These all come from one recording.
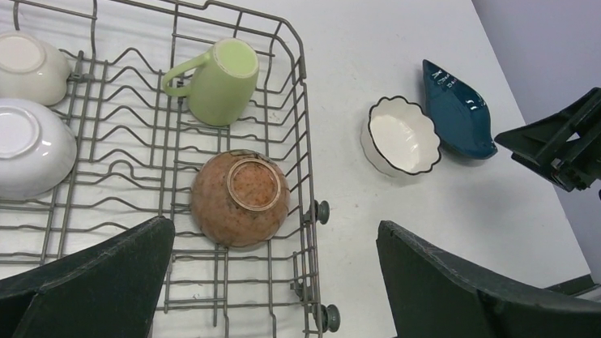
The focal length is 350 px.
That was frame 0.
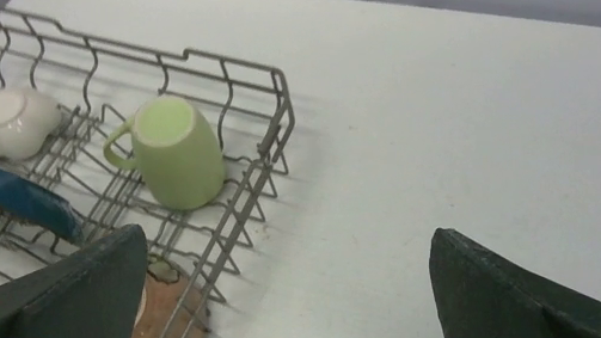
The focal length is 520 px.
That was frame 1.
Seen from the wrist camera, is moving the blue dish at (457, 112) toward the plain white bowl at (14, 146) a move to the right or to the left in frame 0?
Left.
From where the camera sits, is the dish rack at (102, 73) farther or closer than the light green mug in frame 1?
Farther.
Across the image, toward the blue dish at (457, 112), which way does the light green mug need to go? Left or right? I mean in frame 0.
Right.
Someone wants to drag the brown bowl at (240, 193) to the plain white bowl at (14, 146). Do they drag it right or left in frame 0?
Left.
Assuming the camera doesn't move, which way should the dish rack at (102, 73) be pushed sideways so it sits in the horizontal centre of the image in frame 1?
Right.
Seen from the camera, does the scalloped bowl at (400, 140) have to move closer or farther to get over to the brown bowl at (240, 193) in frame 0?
Closer.
